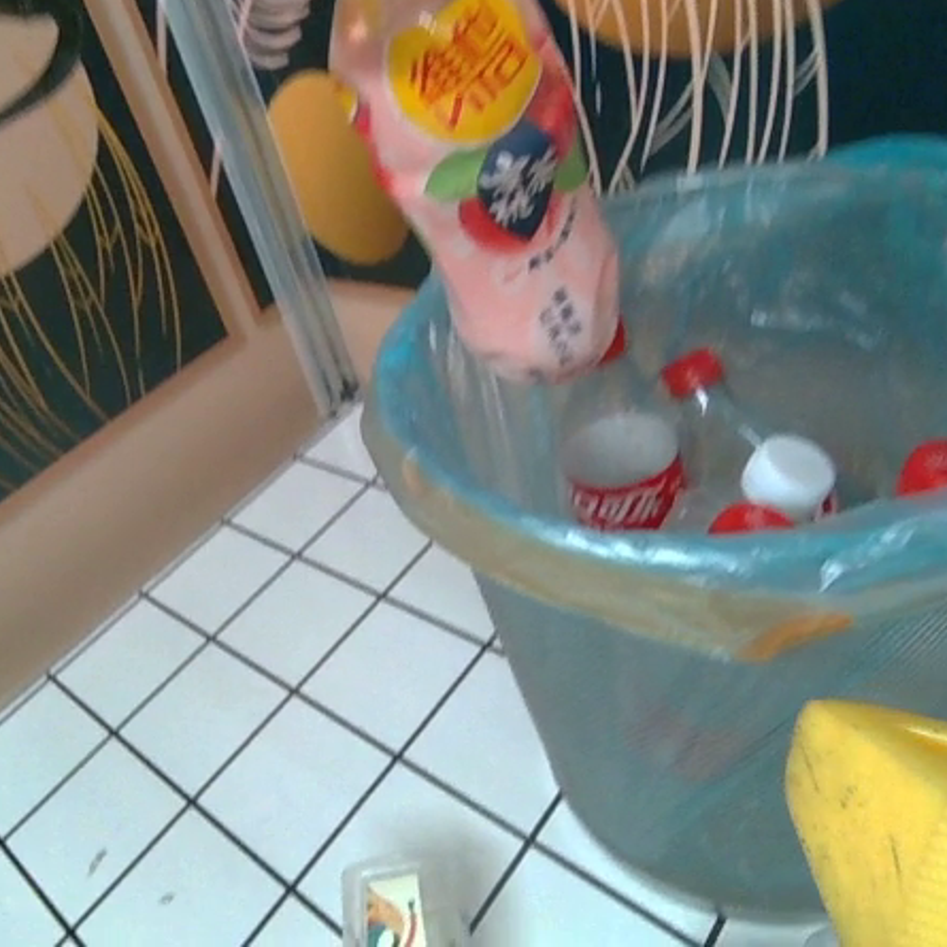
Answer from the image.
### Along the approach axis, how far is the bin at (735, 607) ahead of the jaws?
Approximately 11.8cm.

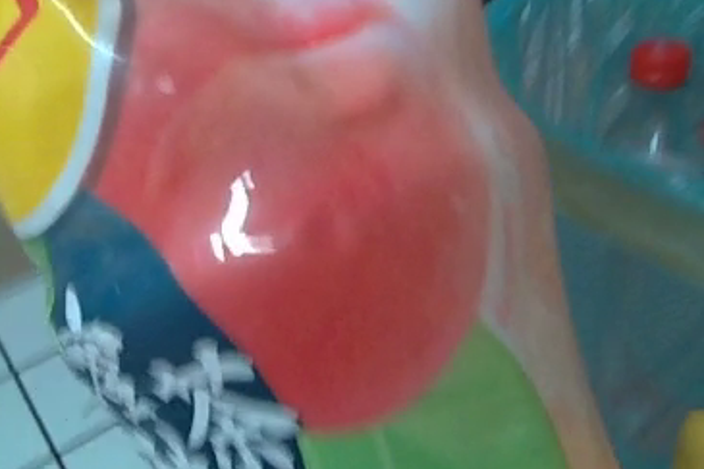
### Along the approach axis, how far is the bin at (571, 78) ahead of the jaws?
Approximately 34.7cm.

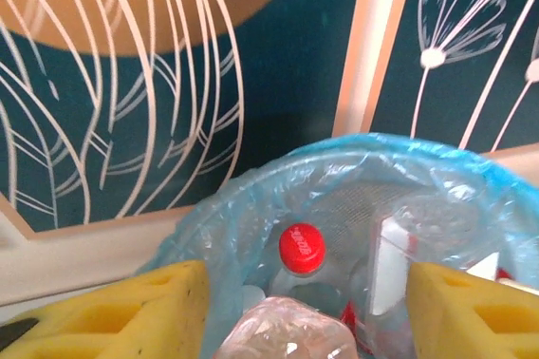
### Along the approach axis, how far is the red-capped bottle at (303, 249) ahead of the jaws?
Approximately 11.5cm.

